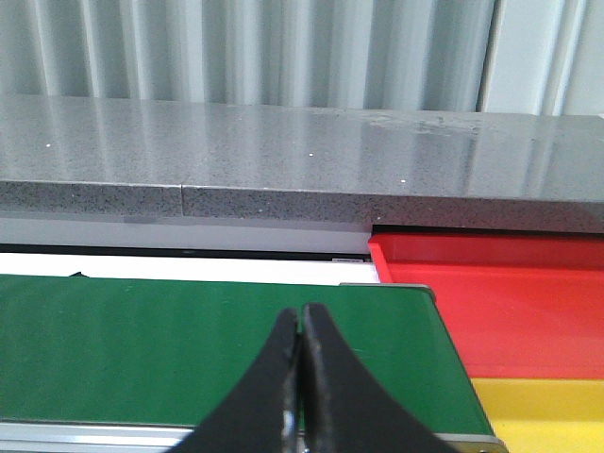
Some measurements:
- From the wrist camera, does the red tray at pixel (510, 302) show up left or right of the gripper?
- right
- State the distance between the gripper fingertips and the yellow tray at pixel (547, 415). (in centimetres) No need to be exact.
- approximately 31 centimetres
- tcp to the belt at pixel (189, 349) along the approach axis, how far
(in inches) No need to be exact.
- approximately 6 inches
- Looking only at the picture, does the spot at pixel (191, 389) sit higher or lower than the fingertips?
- lower
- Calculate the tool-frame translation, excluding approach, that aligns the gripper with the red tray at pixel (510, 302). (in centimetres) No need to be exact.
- right 22 centimetres, then down 19 centimetres
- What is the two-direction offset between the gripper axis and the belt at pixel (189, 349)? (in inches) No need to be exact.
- left 3 inches, then down 5 inches
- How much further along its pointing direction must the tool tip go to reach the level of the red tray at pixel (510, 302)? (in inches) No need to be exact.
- approximately 13 inches
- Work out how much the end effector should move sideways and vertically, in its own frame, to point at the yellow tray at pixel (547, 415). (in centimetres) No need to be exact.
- right 18 centimetres, then down 19 centimetres
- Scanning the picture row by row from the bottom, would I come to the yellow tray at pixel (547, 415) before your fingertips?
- yes
